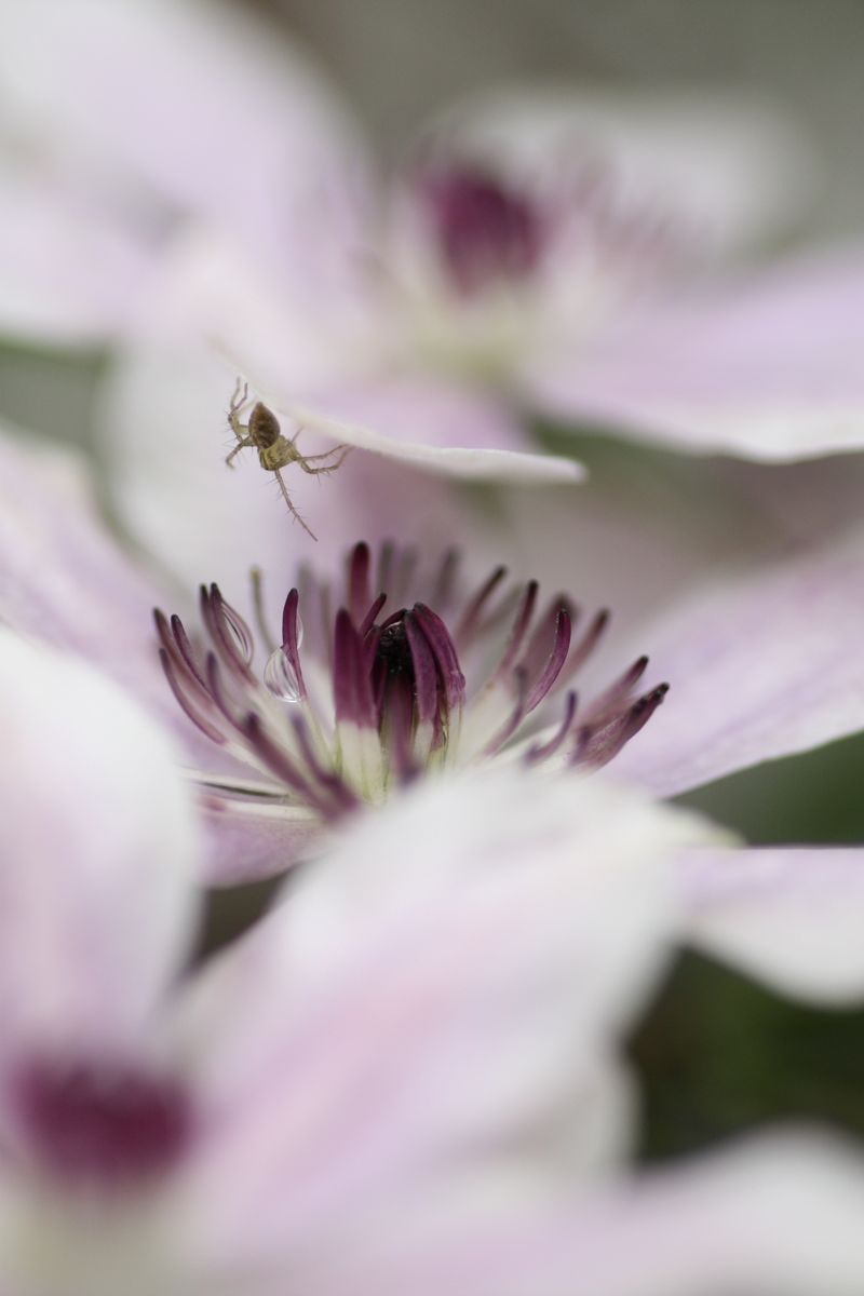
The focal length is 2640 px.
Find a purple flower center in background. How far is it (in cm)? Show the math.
Position in the image: (102, 1121)
Opposite edges: (15, 1103), (187, 1138)
Size in pixels = sqrt((187 - 15)^2 + (1138 - 1103)^2) = 176 px
Real size ≈ 1.3 cm
Distance = focal length * real size / size in pixels = 2640 * 1.3 / 176 = 19.5 cm
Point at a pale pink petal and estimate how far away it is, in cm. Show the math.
Position in the image: (430, 1009)
Opposite edges: (208, 1214), (656, 806)
Size in pixels = sqrt((656 - 208)^2 + (1214 - 806)^2) = 606 px
Real size ≈ 4.5 cm
Distance = focal length * real size / size in pixels = 2640 * 4.5 / 606 = 19.6 cm
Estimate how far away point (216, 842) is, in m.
0.245
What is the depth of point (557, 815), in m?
0.207
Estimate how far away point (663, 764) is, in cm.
26.2
